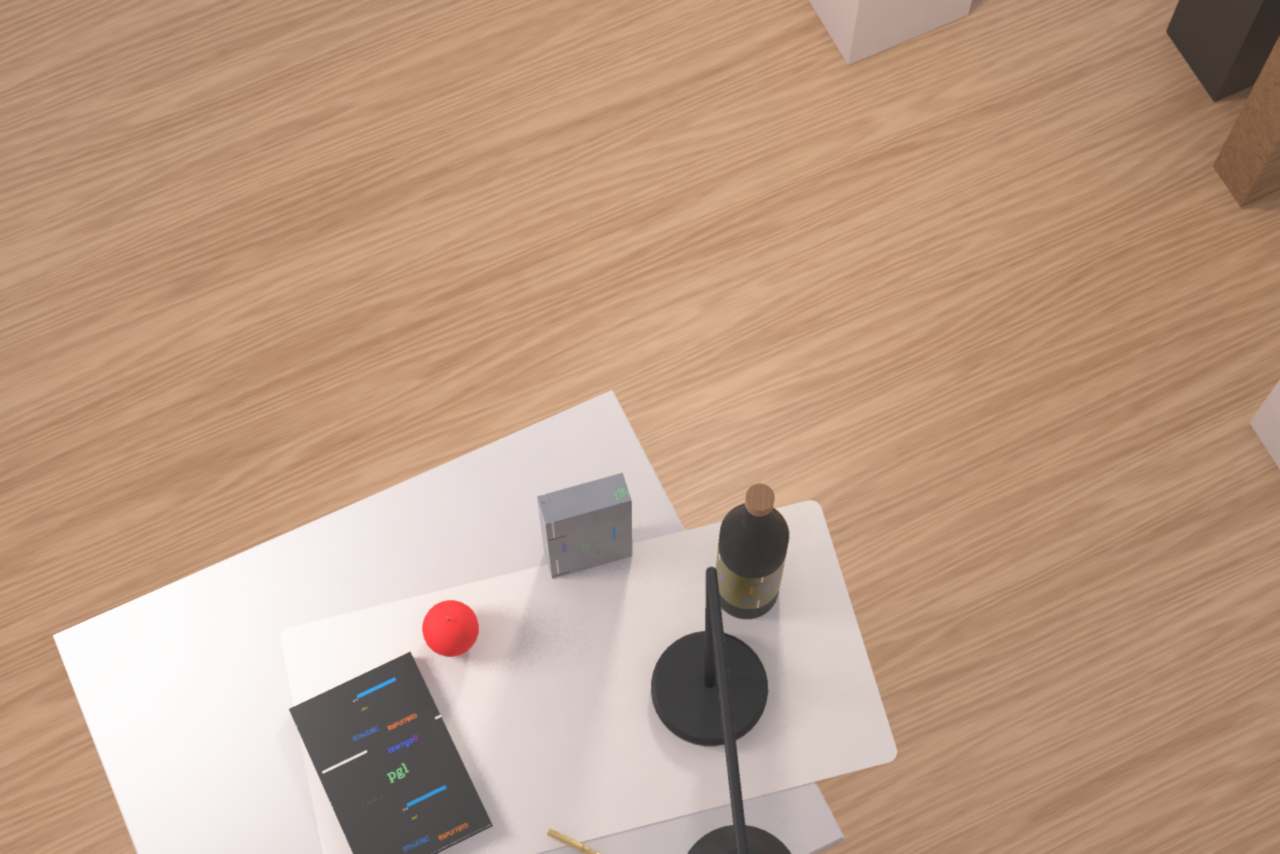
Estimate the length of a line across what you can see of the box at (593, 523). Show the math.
Physical size ≈ 10.2 cm
Opposite edges: (542, 538), (631, 513)
Size in the image = √((631 - 542)² + (538 - 513)²) = 92 px
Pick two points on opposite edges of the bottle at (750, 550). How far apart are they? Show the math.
Physical size ≈ 7.3 cm
Opposite edges: (718, 545), (785, 557)
Size in the image = √((785 - 718)² + (557 - 545)²) = 68 px
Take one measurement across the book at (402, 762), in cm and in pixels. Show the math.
Physical size ≈ 15.0 cm
Opposite edges: (328, 797), (451, 739)
Size in the image = √((451 - 328)² + (797 - 739)²) = 136 px
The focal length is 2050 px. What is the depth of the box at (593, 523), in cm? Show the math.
Depth = focal length × physical size / size in the image = 2050 × 10.2 / 92 = 227.3 cm
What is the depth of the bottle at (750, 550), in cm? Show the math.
Depth = focal length × physical size / size in the image = 2050 × 7.3 / 68 = 220.1 cm
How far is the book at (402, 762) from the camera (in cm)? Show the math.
Depth = focal length × physical size / size in the image = 2050 × 15.0 / 136 = 226.1 cm
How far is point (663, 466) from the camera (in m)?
3.29
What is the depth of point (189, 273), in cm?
342.4
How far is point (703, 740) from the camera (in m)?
2.30
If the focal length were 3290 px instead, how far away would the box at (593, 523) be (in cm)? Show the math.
Depth = focal length × physical size / size in the image = 3290 × 10.2 / 92 = 364.8 cm
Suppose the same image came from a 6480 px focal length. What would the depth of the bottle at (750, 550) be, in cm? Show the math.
Depth = focal length × physical size / size in the image = 6480 × 7.3 / 68 = 695.6 cm
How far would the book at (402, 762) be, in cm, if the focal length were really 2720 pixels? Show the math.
Depth = focal length × physical size / size in the image = 2720 × 15.0 / 136 = 300.0 cm
